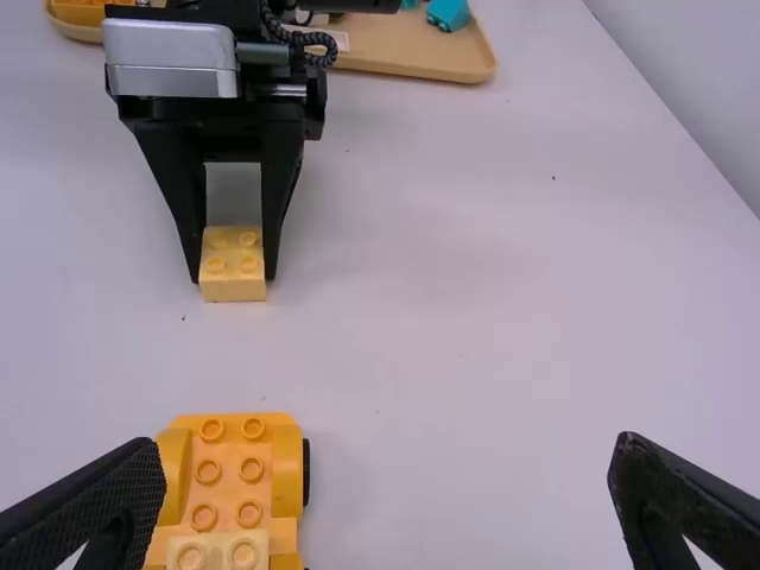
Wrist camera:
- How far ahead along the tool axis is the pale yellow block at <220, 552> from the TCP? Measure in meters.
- 0.025 m
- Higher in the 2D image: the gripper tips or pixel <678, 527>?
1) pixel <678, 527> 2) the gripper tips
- 2
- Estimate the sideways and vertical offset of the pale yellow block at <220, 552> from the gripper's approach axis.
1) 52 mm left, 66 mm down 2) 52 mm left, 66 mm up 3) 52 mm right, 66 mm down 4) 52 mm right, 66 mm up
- 1
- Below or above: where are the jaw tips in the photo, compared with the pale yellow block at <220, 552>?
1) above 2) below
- 1
